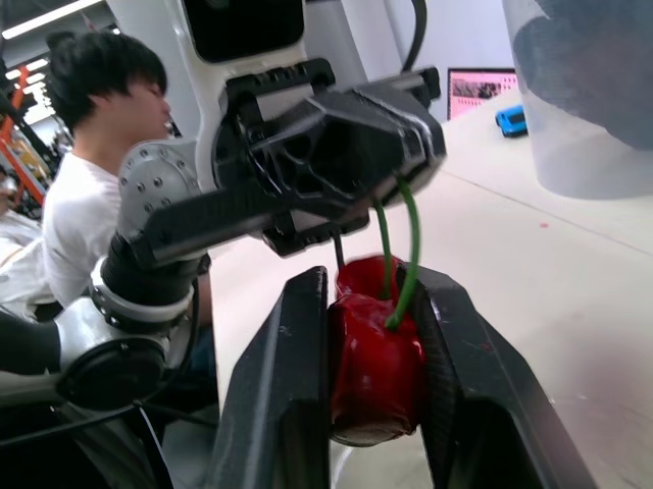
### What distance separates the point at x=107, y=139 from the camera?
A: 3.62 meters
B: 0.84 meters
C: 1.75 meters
B

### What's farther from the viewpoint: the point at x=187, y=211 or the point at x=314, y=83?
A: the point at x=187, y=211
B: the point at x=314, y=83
B

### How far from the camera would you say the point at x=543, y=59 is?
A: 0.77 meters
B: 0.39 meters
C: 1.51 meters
B

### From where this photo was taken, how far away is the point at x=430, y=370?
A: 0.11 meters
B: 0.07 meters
B

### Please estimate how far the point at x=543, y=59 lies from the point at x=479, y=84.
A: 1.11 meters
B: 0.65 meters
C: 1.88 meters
B

